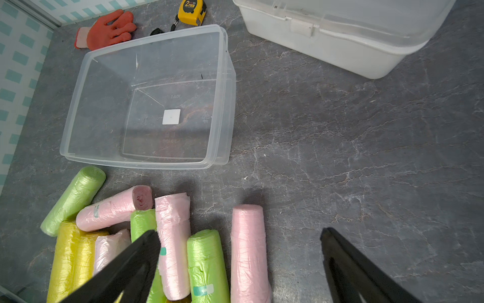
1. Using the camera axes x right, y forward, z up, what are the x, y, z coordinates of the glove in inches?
(-14.5, 18.2, 11.2)
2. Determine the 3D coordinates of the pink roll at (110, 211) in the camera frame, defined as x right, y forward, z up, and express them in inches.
(-8.9, 11.7, -4.2)
